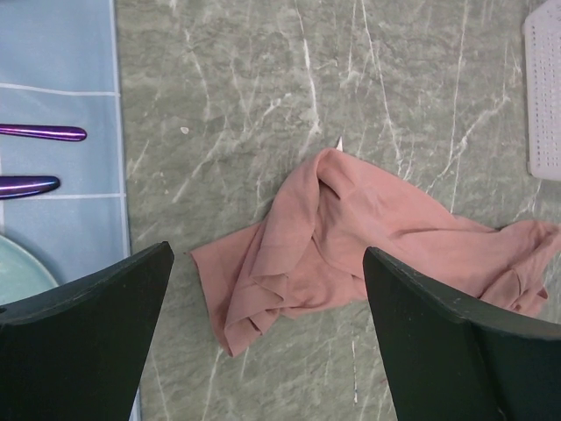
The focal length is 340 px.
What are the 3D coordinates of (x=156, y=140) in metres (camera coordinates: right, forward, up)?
(-0.108, 0.301, 0.063)

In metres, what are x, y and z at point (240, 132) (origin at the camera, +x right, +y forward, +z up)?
(-0.038, 0.339, 0.080)

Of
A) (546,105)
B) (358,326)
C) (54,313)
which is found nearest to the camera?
(54,313)

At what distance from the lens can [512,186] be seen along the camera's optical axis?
0.565 m

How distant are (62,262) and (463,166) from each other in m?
0.513

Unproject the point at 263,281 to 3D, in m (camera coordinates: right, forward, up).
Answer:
(-0.014, 0.311, -0.062)

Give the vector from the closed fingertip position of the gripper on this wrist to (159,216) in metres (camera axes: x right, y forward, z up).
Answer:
(-0.099, 0.153, 0.015)

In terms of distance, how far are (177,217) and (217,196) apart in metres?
0.043

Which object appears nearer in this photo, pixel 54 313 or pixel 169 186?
pixel 54 313

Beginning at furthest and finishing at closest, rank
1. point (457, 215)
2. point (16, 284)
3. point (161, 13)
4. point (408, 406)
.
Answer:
1. point (457, 215)
2. point (161, 13)
3. point (16, 284)
4. point (408, 406)

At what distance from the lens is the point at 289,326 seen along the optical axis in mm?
363

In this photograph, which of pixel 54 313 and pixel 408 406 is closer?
pixel 54 313

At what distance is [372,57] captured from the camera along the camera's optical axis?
42.2cm

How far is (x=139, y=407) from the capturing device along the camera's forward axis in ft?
0.957

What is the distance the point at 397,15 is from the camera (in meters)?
0.443

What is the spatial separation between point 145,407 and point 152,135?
9.32 inches

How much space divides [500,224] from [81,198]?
0.586 meters

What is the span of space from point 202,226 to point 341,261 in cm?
14.5

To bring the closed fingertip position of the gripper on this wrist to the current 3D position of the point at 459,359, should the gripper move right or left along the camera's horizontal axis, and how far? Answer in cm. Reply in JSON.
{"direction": "right", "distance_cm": 4.3}

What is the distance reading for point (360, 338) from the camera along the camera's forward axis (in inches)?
16.09

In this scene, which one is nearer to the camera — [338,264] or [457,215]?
[338,264]

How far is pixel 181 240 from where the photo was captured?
311mm

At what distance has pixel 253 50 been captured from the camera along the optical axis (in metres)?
0.346

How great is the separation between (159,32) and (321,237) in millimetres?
240

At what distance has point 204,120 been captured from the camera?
12.68 inches

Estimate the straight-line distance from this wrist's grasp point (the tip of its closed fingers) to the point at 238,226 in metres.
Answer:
0.191

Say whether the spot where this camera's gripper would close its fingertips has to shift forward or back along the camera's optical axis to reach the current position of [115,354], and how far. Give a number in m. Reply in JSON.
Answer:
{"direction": "back", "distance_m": 0.047}
